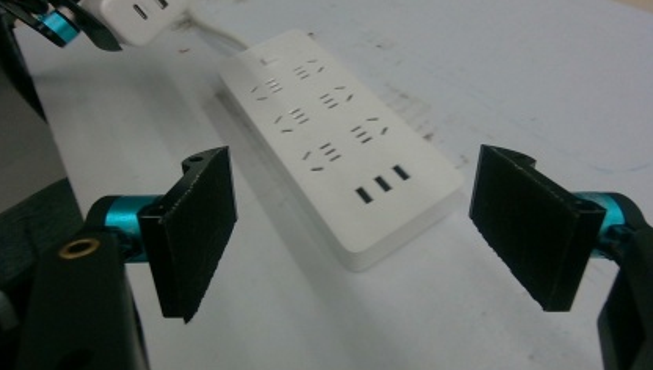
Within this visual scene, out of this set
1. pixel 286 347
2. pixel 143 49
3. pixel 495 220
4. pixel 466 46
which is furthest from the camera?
pixel 143 49

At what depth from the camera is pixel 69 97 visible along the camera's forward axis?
0.344 meters

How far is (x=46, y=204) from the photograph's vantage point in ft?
1.254

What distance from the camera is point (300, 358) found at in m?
0.187

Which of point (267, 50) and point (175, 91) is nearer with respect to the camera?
point (267, 50)

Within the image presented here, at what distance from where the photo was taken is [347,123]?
0.241 metres

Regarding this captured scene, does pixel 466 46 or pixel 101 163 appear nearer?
pixel 101 163

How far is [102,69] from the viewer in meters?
0.365

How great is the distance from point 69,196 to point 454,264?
412mm

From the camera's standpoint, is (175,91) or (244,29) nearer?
(175,91)

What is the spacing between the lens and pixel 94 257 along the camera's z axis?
0.213ft

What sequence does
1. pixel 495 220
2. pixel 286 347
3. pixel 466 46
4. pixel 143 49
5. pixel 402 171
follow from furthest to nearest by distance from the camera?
pixel 143 49 > pixel 466 46 > pixel 402 171 > pixel 286 347 > pixel 495 220

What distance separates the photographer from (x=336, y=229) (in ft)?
0.642

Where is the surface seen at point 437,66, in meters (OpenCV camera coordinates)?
(0.100, -0.107, 0.308)

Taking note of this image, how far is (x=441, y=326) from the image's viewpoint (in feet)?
0.614

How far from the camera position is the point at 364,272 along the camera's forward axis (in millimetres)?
209

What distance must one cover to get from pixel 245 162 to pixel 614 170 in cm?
26.2

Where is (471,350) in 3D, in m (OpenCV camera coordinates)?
(0.077, 0.088, 0.179)

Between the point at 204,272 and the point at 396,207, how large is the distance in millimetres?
132

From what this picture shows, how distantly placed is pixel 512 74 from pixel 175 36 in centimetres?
35.2

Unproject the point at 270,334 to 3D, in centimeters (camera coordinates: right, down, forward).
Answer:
(-3.2, 8.6, 19.5)

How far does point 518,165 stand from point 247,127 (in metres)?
0.236

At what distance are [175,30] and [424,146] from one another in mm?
332
